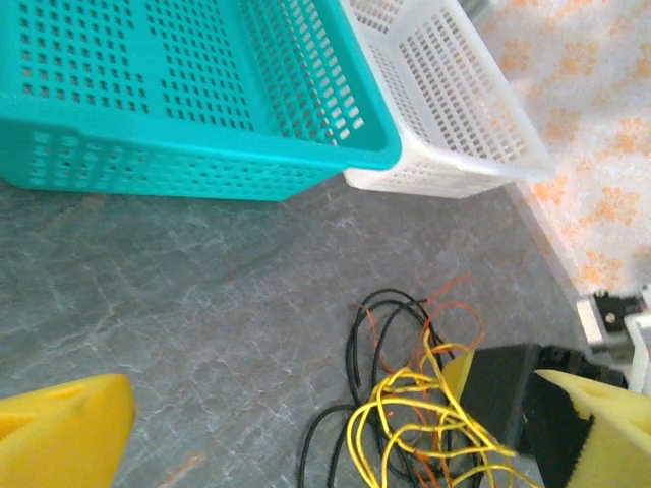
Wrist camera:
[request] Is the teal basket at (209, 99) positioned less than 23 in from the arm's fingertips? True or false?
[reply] True.
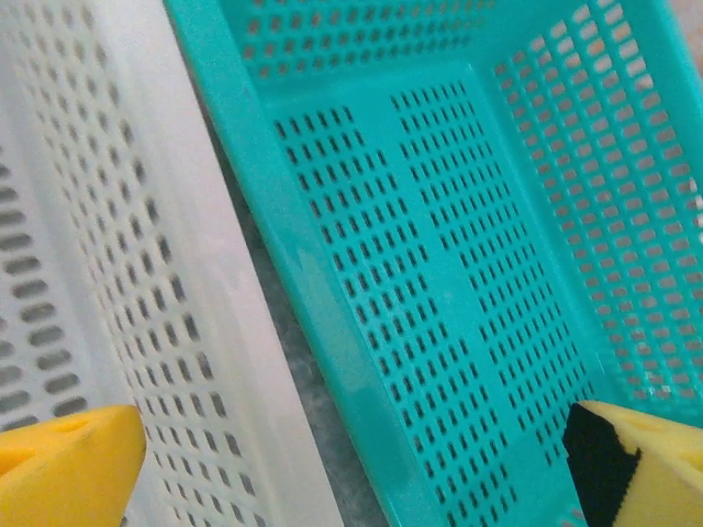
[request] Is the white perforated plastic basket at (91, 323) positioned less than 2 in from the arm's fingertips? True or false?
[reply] False.
